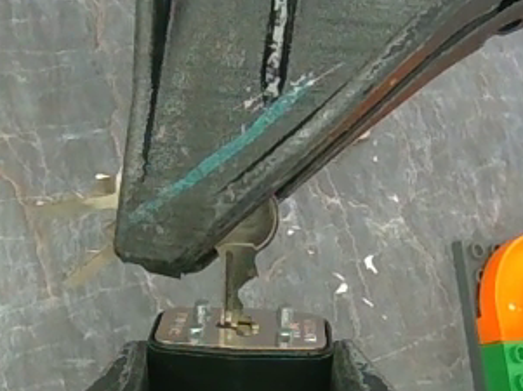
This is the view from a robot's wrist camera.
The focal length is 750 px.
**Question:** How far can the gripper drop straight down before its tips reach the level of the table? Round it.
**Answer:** Around 0.21 m

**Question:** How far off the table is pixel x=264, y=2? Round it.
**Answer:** Around 0.24 m

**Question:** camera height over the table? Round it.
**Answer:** Around 0.34 m

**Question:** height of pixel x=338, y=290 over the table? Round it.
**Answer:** Around 0.00 m

